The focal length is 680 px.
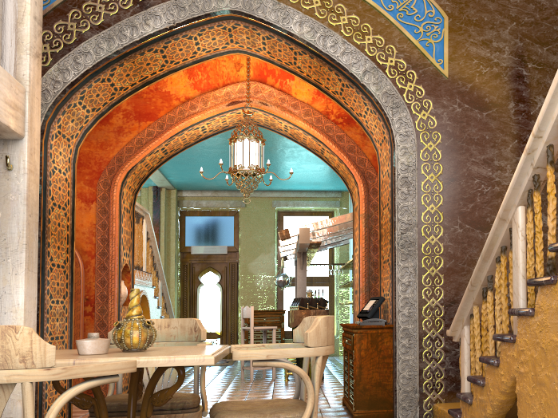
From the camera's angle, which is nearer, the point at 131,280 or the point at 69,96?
the point at 69,96

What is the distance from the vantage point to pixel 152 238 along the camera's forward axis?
44.4 ft

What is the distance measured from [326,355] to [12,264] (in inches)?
101

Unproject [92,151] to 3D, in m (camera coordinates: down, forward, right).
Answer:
(-0.80, 10.72, -2.70)

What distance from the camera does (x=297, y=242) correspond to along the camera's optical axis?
12917 millimetres

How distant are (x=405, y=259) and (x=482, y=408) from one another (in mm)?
2240

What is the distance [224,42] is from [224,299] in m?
10.9

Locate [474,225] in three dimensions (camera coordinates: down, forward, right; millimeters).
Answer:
(168, 7302, 2147)

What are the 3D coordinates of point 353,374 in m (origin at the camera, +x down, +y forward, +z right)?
(1.80, 7.27, 0.82)

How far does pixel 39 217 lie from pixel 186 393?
3407 mm

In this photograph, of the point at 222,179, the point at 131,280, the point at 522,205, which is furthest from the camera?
the point at 222,179

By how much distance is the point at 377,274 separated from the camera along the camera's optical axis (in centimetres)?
1040

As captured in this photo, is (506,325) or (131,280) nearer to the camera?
(506,325)

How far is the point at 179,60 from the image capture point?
8.43 meters

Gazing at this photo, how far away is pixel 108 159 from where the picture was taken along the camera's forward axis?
10.7m

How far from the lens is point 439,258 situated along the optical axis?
23.8 feet

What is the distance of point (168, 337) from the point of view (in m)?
4.93

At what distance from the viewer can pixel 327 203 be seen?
60.4ft

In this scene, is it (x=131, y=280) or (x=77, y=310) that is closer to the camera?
(x=77, y=310)

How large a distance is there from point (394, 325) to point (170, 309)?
9059 millimetres

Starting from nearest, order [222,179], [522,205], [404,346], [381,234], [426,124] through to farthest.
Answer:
[522,205], [404,346], [426,124], [381,234], [222,179]

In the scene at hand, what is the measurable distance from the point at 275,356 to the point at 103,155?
7.80 m

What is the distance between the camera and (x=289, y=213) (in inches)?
730
